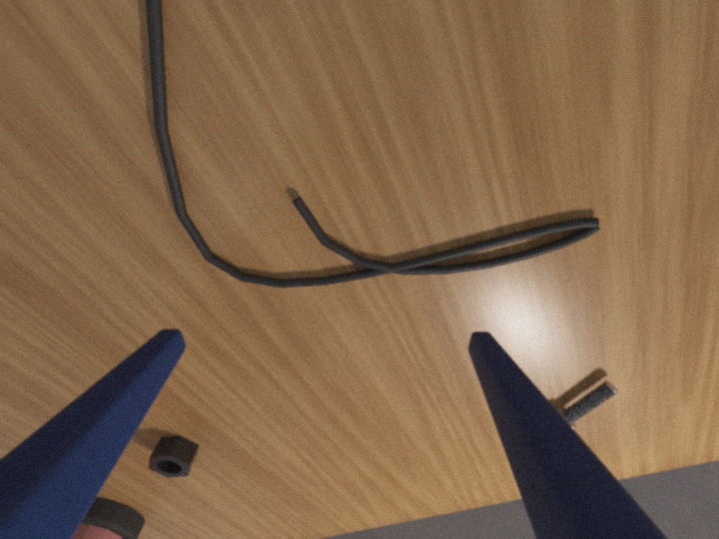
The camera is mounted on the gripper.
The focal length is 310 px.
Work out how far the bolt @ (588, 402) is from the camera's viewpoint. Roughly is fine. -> approximately 225 millimetres
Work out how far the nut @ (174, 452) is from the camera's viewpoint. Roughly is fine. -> approximately 255 millimetres
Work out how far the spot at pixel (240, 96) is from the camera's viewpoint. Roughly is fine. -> approximately 135 millimetres
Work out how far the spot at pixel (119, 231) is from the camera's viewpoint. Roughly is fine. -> approximately 169 millimetres
